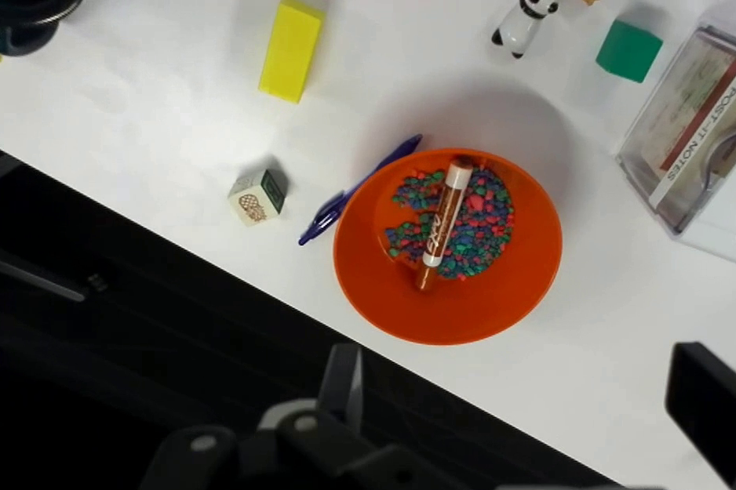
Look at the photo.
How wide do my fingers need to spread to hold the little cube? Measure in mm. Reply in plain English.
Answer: I'd say 46mm.
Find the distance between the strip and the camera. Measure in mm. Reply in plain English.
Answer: 351mm from the camera.
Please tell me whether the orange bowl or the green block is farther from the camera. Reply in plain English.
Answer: the orange bowl
